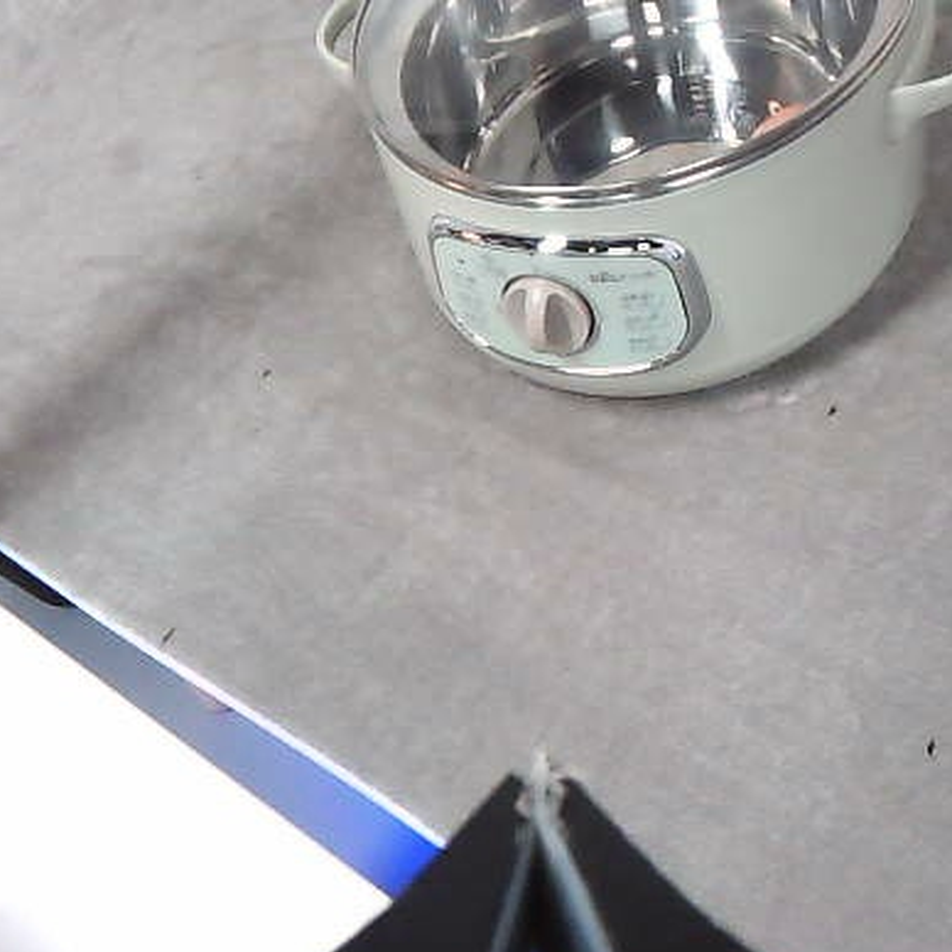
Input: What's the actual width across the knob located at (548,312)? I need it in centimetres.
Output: roughly 3.9cm
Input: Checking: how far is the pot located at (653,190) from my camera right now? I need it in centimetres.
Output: roughly 40.3cm
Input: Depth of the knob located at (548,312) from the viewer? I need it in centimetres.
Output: roughly 44.1cm
